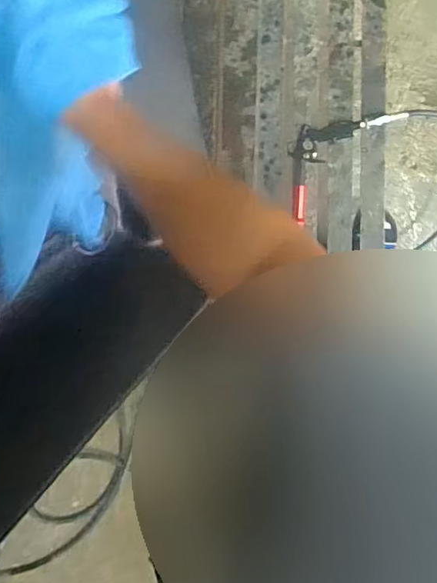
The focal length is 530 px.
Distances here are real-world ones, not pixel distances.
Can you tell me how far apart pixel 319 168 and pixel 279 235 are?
0.67m

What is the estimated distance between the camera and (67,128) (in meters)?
0.52

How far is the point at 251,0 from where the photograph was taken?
0.68m

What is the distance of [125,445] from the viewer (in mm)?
1468

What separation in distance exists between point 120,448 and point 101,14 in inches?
44.50

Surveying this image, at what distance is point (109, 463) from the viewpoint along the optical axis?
4.822 feet

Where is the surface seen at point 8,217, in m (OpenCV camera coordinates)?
(-0.194, -0.078, 0.545)

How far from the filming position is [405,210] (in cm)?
128.8

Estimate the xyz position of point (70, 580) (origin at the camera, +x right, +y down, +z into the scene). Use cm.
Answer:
(-32.2, 64.4, 155.6)

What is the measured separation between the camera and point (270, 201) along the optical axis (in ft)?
3.50

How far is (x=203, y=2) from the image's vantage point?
0.70 meters

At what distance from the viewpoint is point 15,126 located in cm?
50.6

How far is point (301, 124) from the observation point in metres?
0.99

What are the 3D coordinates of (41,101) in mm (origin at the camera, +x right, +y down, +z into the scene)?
(-163, -181, 503)

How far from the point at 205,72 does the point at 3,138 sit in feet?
1.07
